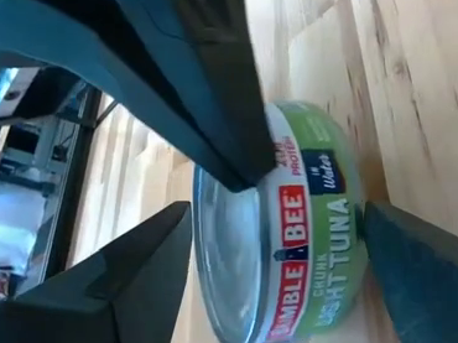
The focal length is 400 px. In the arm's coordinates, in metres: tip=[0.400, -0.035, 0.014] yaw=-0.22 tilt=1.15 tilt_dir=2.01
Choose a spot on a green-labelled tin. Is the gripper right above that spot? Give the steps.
Green-labelled tin: at (281, 251)
Where the gripper would land: (283, 220)
Offset right in the image ≈ 0.007 m
Offset up in the image ≈ -0.011 m
Image right, in the arm's axes = (cos(yaw), sin(yaw)) = (cos(-0.22), sin(-0.22)) = (0.976, -0.218)
Image up, in the arm's axes = (-sin(yaw), cos(yaw)) = (0.218, 0.976)
Move = offset right × image right + offset up × image up = 0.007 × (0.976, -0.218) + (-0.011) × (0.218, 0.976) = (0.004, -0.012) m
New position = tip + move = (0.400, -0.035) + (0.004, -0.012) = (0.404, -0.047) m
Length of the move = √(0.004² + (-0.012)²) = 0.013 m
Lined up (within 0.02 m)? 0.013 < 0.02, so yes
